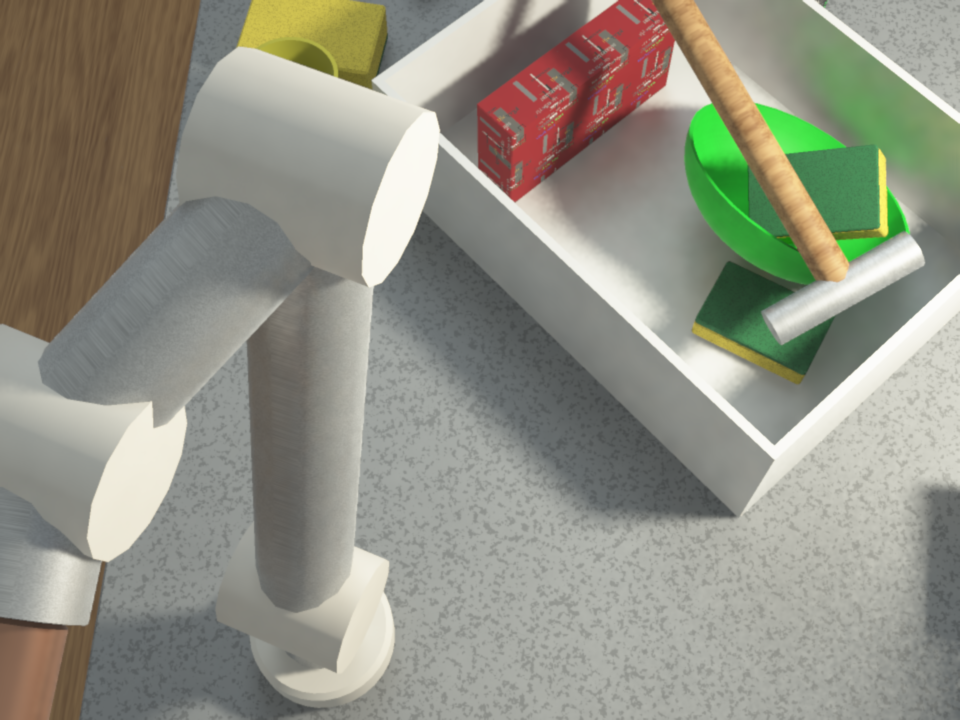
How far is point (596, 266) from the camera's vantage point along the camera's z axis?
1.003 meters

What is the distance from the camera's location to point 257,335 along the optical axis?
557 millimetres

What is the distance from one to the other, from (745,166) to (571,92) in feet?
0.545

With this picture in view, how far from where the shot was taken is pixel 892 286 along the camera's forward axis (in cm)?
99.7

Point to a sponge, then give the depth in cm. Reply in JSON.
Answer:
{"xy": [747, 328], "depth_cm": 95.4}

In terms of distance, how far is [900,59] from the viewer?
1095 mm

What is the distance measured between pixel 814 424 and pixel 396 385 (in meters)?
0.313

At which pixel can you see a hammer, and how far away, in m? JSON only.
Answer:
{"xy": [785, 191], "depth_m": 0.866}

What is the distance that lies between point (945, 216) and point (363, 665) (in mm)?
567

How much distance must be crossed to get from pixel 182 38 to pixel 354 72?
121.4 centimetres

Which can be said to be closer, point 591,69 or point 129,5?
point 591,69

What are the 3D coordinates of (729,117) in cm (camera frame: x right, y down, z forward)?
(17.2, -16.7, 87.4)

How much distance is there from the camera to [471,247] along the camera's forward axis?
0.994 metres

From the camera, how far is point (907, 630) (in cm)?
88.6

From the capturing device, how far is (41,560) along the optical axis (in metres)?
0.487

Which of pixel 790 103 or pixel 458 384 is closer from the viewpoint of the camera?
pixel 458 384

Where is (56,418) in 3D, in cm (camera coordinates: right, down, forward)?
(-16.2, 2.2, 48.5)

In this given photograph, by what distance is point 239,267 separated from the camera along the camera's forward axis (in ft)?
1.589

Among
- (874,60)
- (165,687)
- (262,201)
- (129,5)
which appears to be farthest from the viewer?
(129,5)
